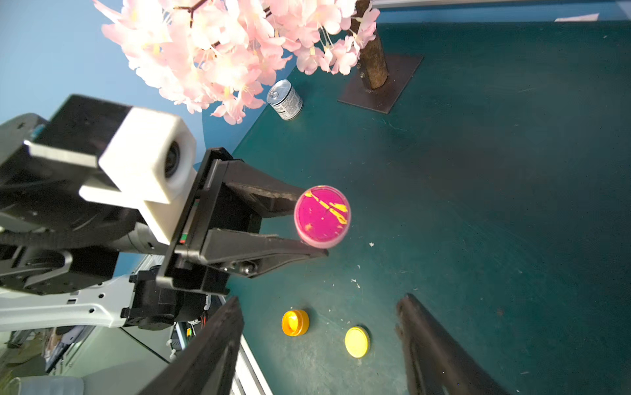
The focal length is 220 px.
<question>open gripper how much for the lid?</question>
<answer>About 3.4 cm.</answer>
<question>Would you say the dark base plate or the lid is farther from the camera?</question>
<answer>Looks like the dark base plate.</answer>
